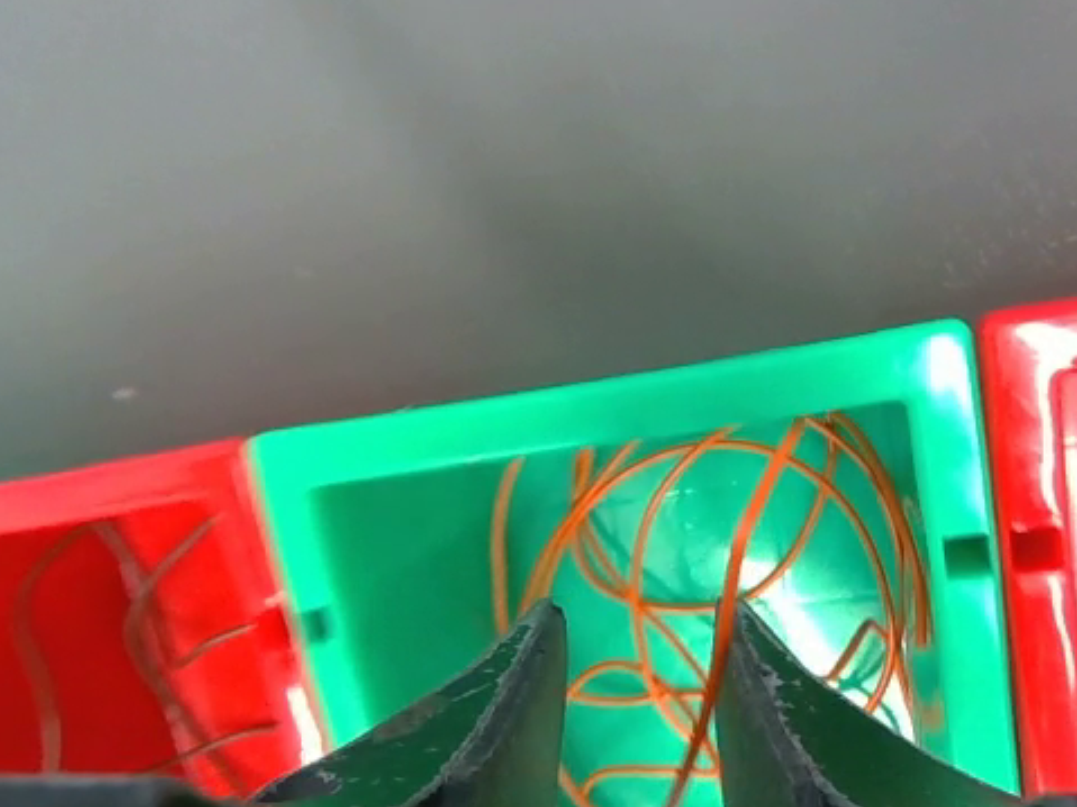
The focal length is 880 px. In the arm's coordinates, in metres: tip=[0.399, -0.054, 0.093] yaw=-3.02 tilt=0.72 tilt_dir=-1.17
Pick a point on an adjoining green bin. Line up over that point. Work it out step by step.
Adjoining green bin: at (378, 502)
Going straight down, the gripper lands at: (708, 527)
Gap right in the picture ≈ -0.051 m
Gap up in the picture ≈ 0.016 m
Picture right, in the arm's axes = (cos(yaw), sin(yaw)) = (cos(-3.02), sin(-3.02)) = (-0.993, -0.121)
Picture up, in the arm's axes = (-sin(yaw), cos(yaw)) = (0.121, -0.993)
Move = gap right · picture right + gap up · picture up = -0.051 · (-0.993, -0.121) + 0.016 · (0.121, -0.993) = (0.053, -0.010) m
New position = tip + move = (0.399, -0.054) + (0.053, -0.010) = (0.452, -0.064) m
Length of the move = √(0.053² + (-0.010)²) = 0.054 m
Lined up already (within 0.02 m)? 0.054 ≥ 0.02, so no
